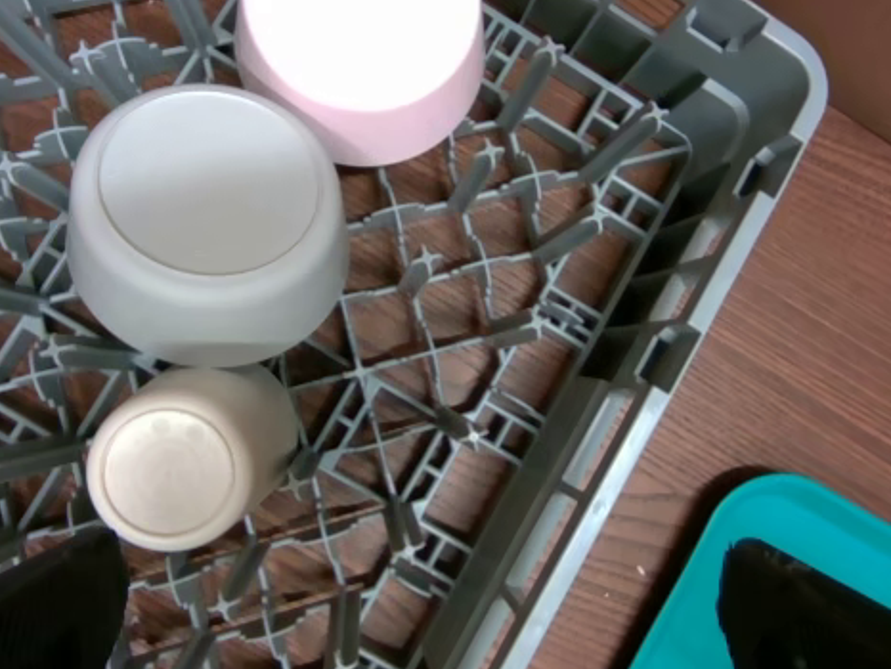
Q1. Quick one: in the hand's frame, is the pink bowl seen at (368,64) up or down from the tool line, and how far, in inches? Use signs: + is up.
A1. 2.5

Q2. Find the left/right offset of the grey plastic dishwasher rack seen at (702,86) relative to the tips of the gripper. Report lengths in inches. Count left as positive.
A2. -5.4

Q3. Would a 10 inches advance of the TCP along its approach vector fall short of the pink bowl?
A3. No

Q4. How much reach is still needed along the approach axis to get level with the grey plastic dishwasher rack, in inches?
A4. 10.3

Q5. In the wrist camera image, does the gripper need to move up or down to point straight at the grey plastic dishwasher rack?
A5. up

Q6. How far do I shift left or right to line up with the pink bowl, in inches? Positive means left.
A6. 0.9

